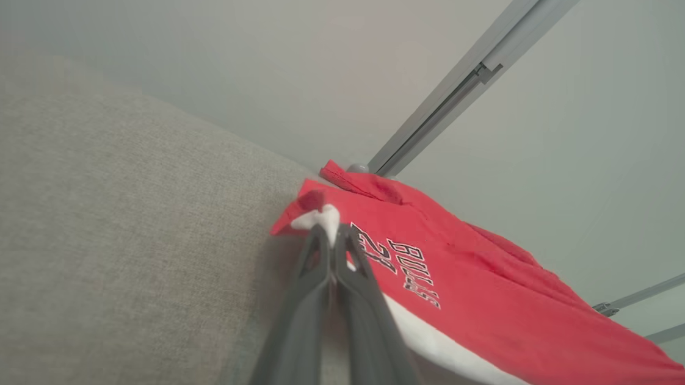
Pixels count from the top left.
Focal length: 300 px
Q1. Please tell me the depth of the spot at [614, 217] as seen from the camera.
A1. The spot at [614, 217] lies at roughly 69.6 centimeters from the camera.

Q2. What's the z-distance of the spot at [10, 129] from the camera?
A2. From where the picture was taken, the spot at [10, 129] is about 13.3 centimeters away.

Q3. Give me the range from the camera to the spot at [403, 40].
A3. The spot at [403, 40] is at a depth of 43.0 centimeters.

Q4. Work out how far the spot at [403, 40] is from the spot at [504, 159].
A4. In the real scene, the spot at [403, 40] and the spot at [504, 159] are separated by 31.5 centimeters, point to point.

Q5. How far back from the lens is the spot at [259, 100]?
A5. The spot at [259, 100] is at a depth of 48.4 centimeters.

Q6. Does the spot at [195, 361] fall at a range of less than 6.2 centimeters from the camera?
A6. Nope

